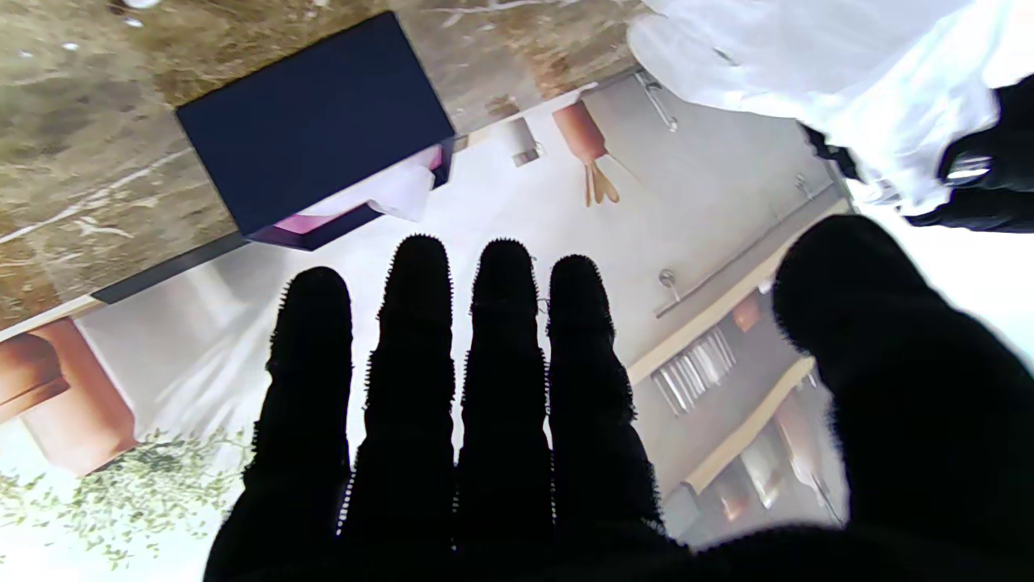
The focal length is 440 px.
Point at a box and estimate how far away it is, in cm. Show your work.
Pixel: (332, 114)
Edge pixels: (218, 192), (431, 86)
Span in the image = √((431 − 218)² + (192 − 86)²) = 238 px
Real span ≈ 12.4 cm
Distance = focal length × real span ÷ span in the image = 440 × 12.4 ÷ 238 = 22.9 cm
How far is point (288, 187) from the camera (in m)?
0.229
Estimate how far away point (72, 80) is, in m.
0.175
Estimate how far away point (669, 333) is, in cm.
73.8
